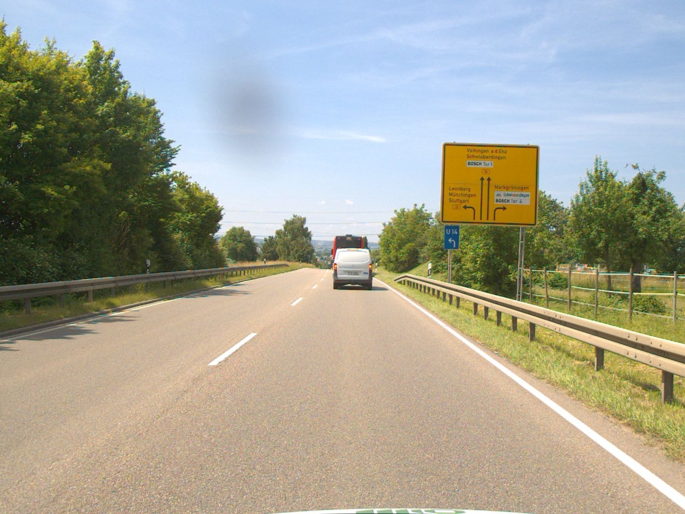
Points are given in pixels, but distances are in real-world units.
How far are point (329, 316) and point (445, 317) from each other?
115 inches

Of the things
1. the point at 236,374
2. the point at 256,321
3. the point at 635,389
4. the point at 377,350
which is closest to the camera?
the point at 635,389

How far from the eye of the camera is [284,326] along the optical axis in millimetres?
15173

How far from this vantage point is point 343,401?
7358 mm

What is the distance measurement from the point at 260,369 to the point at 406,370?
1992mm

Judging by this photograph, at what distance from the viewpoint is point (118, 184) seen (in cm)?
2707

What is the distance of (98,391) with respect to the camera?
7990mm

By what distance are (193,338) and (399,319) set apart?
5.75 meters

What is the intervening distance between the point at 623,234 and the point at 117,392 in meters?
25.3

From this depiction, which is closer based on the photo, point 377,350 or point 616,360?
point 616,360

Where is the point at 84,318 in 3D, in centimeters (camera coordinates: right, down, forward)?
(-601, 137, 1642)

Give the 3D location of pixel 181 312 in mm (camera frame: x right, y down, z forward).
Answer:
(-4359, 1428, 18941)

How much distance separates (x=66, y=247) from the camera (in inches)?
1044

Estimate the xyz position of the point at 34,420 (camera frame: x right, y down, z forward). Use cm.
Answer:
(-286, 145, 659)

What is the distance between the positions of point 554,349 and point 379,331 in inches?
169

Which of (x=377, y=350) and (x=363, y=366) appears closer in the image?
(x=363, y=366)

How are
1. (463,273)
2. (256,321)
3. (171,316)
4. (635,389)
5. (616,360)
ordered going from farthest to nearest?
1. (463,273)
2. (171,316)
3. (256,321)
4. (616,360)
5. (635,389)

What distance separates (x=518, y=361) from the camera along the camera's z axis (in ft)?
32.7

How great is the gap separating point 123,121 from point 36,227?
5342mm

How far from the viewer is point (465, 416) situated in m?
6.80

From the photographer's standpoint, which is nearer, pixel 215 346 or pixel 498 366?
pixel 498 366

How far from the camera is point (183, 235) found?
4324 centimetres

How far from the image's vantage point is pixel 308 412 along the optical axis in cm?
686
